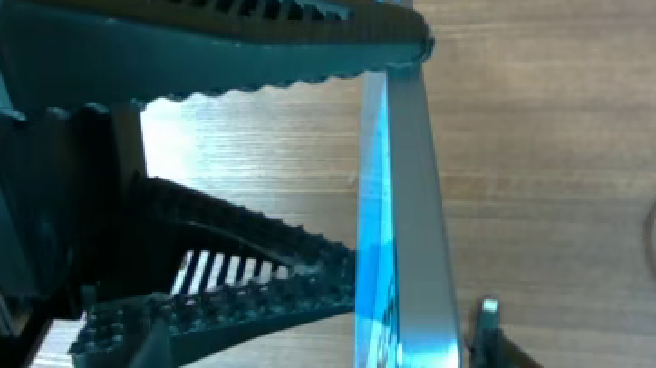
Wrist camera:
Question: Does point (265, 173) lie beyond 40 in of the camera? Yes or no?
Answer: No.

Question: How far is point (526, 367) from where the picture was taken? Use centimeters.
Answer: About 8.0 cm.

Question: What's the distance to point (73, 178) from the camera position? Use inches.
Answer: About 5.5 in.

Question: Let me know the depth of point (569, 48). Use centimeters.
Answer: About 37.4 cm.

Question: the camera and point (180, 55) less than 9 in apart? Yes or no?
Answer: Yes.

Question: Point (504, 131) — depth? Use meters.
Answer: About 0.377 m.

